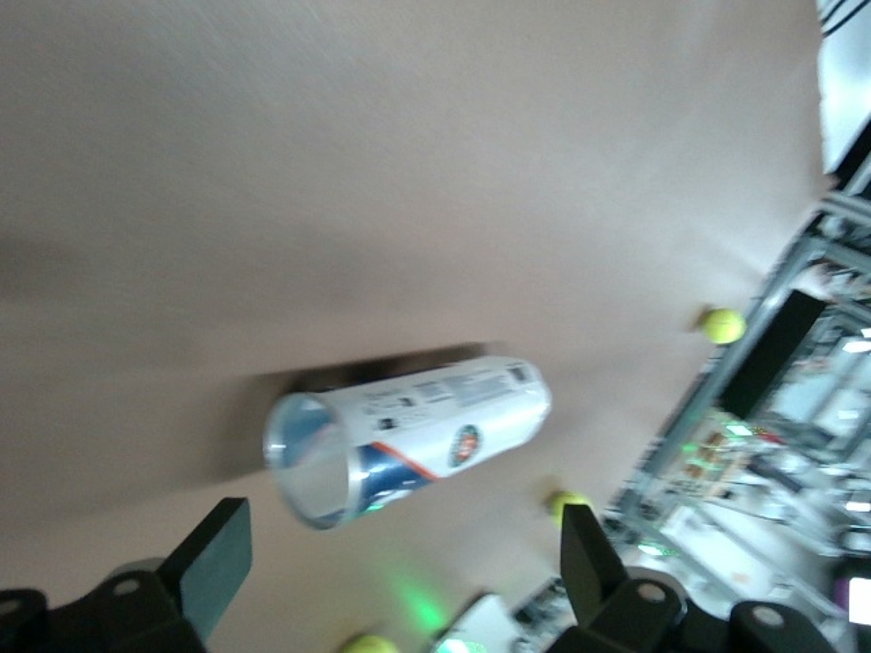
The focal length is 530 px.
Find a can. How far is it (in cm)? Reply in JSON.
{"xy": [407, 437], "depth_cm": 29.0}
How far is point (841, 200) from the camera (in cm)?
126.5
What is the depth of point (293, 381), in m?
0.30
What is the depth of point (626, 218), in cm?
51.2
